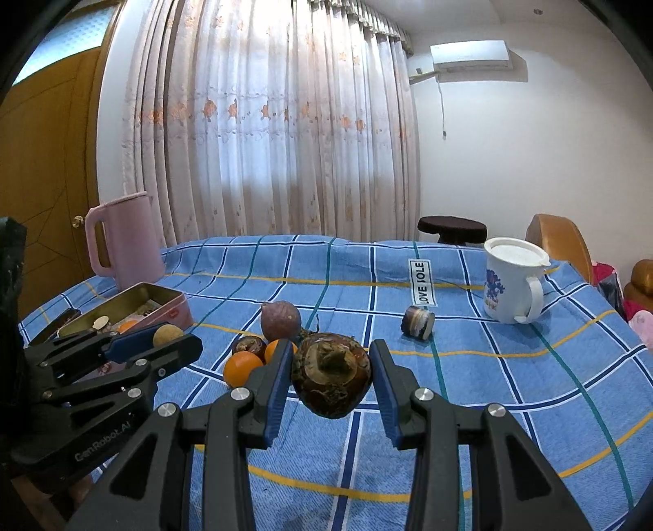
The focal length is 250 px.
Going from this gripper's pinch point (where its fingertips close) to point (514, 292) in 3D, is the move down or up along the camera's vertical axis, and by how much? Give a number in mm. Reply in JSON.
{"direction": "up", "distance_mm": 22}

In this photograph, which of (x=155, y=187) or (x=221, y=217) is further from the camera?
(x=221, y=217)

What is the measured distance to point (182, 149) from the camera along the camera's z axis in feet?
2.980

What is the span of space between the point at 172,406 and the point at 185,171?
1.220m

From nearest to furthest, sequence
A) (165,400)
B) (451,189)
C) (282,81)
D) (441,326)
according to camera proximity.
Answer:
(165,400) < (441,326) < (282,81) < (451,189)

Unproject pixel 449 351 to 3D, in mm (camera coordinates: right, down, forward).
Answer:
(132, 77, 246)

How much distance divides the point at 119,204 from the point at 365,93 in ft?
6.356

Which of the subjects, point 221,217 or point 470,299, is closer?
point 470,299

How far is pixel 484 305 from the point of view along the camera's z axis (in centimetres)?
31.4

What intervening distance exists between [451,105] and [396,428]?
2754 millimetres

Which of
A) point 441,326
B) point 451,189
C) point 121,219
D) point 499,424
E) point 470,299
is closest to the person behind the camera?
point 499,424

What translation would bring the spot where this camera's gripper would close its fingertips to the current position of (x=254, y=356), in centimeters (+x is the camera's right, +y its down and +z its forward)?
(-7.0, 3.3, 8.9)

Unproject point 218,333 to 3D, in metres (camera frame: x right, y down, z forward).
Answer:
(-0.144, 0.068, 0.299)

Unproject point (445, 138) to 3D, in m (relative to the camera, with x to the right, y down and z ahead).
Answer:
(1.149, -1.415, 2.003)

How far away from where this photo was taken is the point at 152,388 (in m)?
0.092

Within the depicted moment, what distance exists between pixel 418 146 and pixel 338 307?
2.465 meters

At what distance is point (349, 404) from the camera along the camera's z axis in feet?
0.338

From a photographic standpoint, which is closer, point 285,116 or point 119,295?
point 119,295

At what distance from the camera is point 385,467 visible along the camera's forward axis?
13.4 centimetres

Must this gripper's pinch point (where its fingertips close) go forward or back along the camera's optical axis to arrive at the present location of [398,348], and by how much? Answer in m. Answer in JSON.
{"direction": "forward", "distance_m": 0.131}

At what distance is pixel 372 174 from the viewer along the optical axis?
189.5cm

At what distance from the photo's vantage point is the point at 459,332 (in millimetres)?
277

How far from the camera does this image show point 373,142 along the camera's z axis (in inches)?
72.02

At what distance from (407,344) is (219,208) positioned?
3.772 feet

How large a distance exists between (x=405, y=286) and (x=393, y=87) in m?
2.296

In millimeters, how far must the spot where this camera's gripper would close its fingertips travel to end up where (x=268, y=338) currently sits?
158

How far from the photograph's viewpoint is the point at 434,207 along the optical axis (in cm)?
233.5
